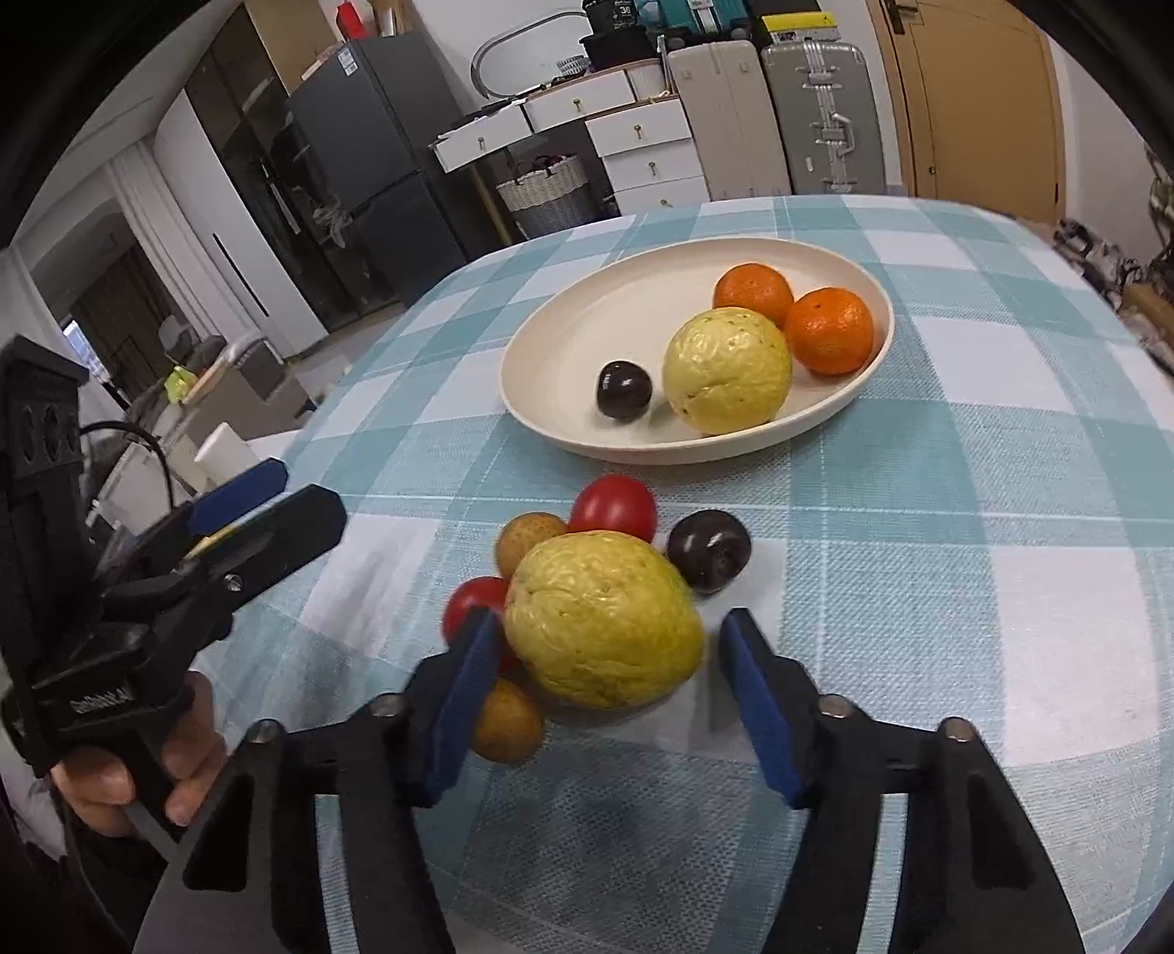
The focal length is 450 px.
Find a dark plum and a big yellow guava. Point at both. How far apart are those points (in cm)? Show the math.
Dark plum: at (624, 390), depth ~ 18.4 cm
Big yellow guava: at (602, 621), depth ~ 9.5 cm
Gap in the image plane ~ 7.4 cm
Depth gap = 18.4 - 9.5 = 8.9 cm
Distance = sqrt(gap in the image plane**2 + depth gap**2) = sqrt(7.4**2 + 8.9**2) = 11.6 cm
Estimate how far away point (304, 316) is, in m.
2.273
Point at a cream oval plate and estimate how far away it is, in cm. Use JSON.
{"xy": [580, 323], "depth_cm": 26.1}
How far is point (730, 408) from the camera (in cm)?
14.5
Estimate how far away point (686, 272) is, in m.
0.260
